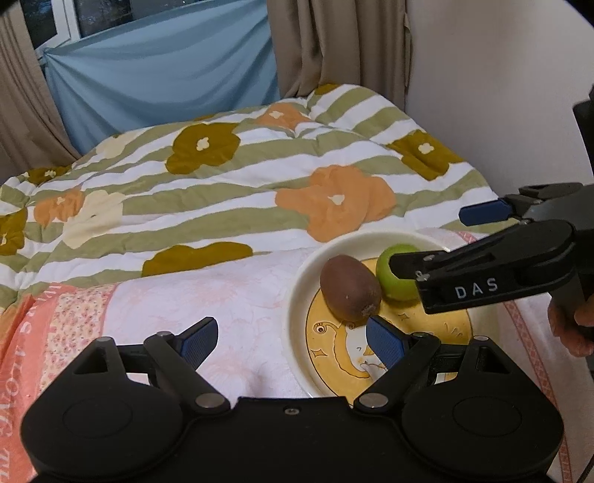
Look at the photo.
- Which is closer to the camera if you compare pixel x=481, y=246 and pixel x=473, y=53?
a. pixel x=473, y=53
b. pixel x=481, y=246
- b. pixel x=481, y=246
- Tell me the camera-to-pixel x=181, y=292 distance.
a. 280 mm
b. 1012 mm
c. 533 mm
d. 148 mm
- a. 280 mm
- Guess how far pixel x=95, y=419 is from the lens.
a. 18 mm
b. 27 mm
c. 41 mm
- c. 41 mm
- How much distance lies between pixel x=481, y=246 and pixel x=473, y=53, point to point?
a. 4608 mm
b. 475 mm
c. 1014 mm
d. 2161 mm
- c. 1014 mm
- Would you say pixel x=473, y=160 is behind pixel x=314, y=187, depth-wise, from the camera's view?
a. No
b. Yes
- b. Yes
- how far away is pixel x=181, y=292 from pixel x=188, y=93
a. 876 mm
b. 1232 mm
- b. 1232 mm
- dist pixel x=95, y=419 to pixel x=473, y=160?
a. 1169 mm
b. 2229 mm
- a. 1169 mm
